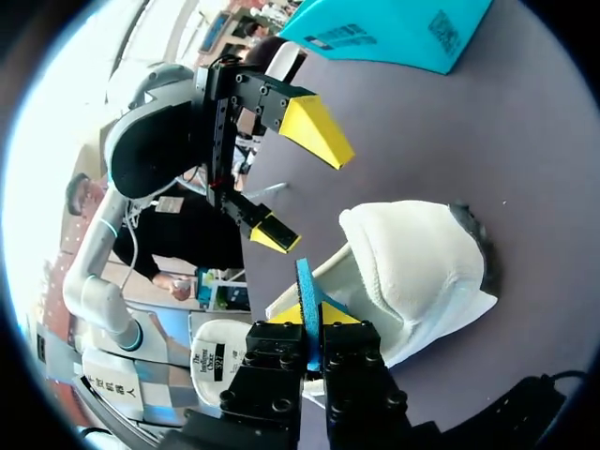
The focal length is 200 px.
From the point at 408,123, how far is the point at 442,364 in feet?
0.789

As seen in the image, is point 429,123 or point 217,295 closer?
point 429,123

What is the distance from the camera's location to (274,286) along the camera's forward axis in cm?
40.1

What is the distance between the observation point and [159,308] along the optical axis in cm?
178.3

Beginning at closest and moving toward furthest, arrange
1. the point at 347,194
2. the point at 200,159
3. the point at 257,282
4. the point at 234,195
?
the point at 200,159 → the point at 234,195 → the point at 347,194 → the point at 257,282

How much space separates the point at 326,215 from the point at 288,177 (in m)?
0.180

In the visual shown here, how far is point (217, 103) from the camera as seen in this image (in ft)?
0.325

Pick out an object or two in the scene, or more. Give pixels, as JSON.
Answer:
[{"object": "insole", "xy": [307, 292]}]

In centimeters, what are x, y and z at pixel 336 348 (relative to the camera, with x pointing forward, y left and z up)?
(6.3, -0.8, -4.3)

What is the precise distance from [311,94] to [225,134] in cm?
8.3

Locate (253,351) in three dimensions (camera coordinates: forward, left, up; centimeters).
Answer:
(6.1, 2.2, -4.5)

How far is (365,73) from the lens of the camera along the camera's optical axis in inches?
9.43

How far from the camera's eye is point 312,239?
303 mm

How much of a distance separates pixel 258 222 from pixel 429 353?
0.620 ft

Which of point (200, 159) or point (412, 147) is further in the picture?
point (412, 147)

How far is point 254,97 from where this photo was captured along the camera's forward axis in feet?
0.271

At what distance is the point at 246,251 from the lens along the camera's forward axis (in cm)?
62.3

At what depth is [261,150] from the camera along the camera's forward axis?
26.55 inches
